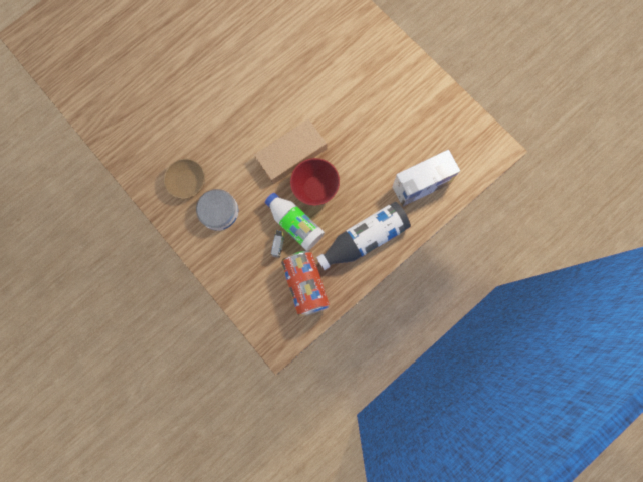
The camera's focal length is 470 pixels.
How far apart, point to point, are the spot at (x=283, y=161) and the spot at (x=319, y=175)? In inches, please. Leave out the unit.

3.3

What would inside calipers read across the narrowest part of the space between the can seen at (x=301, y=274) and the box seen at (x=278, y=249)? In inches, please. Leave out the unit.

0.5

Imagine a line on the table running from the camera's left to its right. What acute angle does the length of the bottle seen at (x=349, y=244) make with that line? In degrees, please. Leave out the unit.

31

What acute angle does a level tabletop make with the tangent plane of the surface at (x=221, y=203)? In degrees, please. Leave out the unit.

0

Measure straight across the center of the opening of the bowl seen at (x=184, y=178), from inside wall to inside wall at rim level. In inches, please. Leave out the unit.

3.4

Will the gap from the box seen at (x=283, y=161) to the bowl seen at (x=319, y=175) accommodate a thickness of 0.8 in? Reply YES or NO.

NO

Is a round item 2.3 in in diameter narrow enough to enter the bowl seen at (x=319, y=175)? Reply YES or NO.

YES

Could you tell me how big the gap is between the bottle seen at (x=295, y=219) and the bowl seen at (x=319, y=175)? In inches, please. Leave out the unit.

0.6

